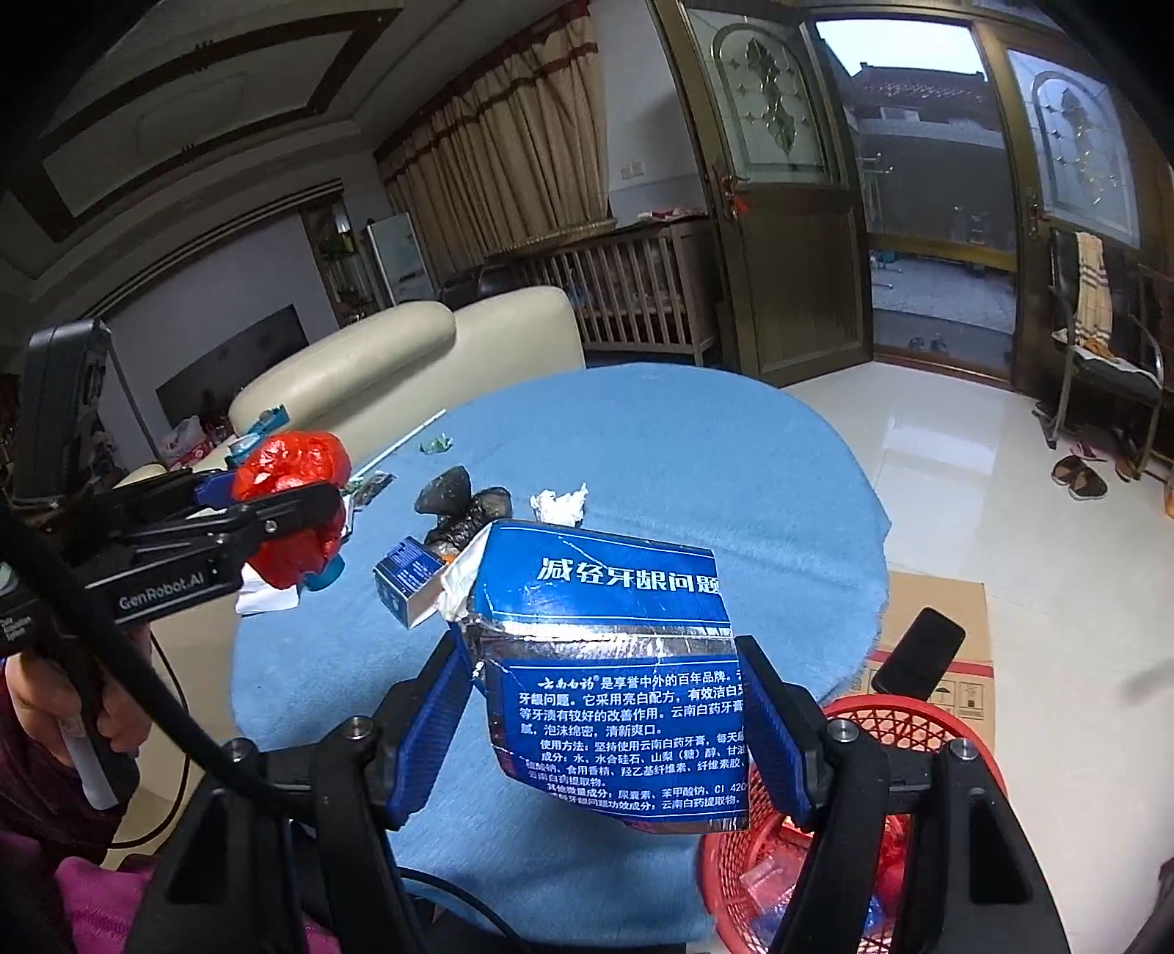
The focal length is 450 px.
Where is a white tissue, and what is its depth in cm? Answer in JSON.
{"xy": [560, 505], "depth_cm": 45.6}
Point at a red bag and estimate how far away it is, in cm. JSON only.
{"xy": [294, 470], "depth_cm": 17.0}
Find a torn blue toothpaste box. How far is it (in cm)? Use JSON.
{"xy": [617, 661], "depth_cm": 10.1}
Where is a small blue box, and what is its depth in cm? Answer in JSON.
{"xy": [408, 577], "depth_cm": 42.1}
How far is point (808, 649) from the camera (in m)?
0.297
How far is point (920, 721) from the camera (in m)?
0.267
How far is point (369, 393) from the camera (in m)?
0.822
